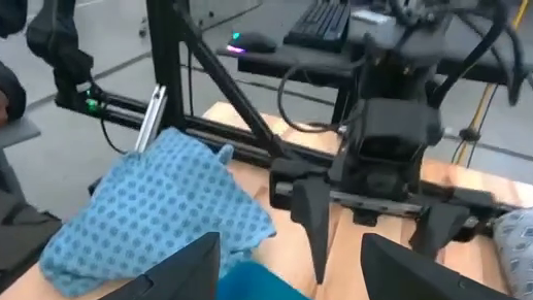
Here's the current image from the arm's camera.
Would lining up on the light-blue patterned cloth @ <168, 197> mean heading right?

Nope.

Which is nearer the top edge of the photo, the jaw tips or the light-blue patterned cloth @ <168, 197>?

The light-blue patterned cloth @ <168, 197>.

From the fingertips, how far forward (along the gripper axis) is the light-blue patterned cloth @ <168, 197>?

Roughly 0.262 m.

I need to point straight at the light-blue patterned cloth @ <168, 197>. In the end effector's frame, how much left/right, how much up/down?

Left by 0.123 m, down by 0.091 m.

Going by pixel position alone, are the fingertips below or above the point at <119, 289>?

Above.

